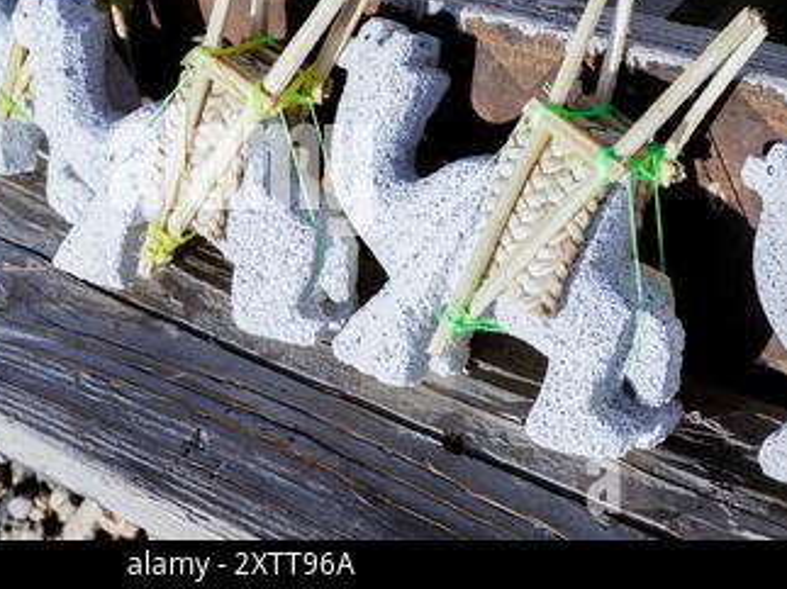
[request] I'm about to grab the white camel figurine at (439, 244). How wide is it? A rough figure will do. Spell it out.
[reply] One hundred thirteen millimetres
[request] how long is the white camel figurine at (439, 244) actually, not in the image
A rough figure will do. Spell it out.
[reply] One hundred seventy-seven millimetres
